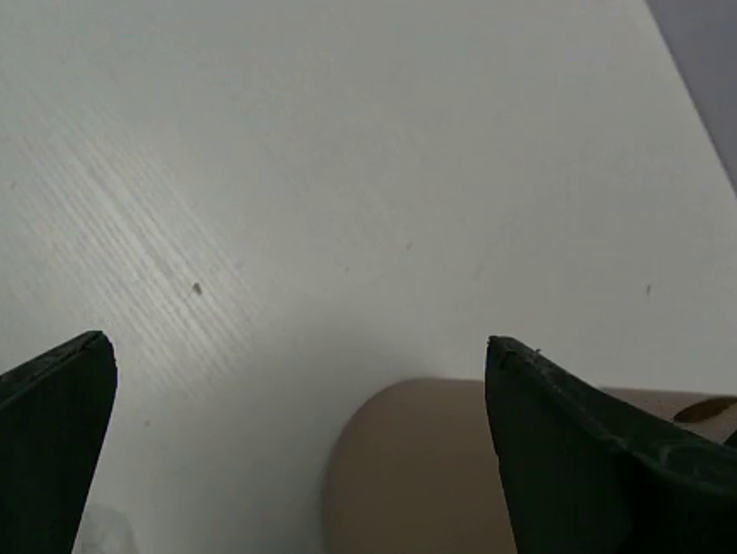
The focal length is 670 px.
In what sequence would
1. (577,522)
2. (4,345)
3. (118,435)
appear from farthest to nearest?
(118,435) → (4,345) → (577,522)

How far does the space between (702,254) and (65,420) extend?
0.645m

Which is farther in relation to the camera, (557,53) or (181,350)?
(557,53)

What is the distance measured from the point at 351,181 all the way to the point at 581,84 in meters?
0.244

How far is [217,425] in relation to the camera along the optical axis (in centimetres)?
38.4

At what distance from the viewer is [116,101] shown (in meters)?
0.359

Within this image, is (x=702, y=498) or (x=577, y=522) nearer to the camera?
(x=702, y=498)

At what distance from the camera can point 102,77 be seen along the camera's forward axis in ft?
1.166

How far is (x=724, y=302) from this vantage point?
662 mm

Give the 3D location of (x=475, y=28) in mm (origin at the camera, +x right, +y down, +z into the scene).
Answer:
(79, -185, 502)

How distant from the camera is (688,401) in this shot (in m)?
0.283

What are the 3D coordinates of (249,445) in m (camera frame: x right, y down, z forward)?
(-0.071, 0.100, 0.394)

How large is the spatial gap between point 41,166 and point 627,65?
0.490 metres

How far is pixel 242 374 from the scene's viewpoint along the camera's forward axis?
0.393 meters

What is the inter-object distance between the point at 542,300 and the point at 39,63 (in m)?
0.385

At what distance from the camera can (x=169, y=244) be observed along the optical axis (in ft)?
1.220

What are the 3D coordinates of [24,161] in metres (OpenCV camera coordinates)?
(-0.178, -0.060, 0.333)

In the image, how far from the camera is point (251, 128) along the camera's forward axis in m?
0.402

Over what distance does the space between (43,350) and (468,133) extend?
323 millimetres

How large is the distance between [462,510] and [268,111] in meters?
0.253

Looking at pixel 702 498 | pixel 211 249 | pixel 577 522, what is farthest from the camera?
pixel 211 249

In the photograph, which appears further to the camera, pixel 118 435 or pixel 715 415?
pixel 118 435

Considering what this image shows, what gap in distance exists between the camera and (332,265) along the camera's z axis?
1.407ft
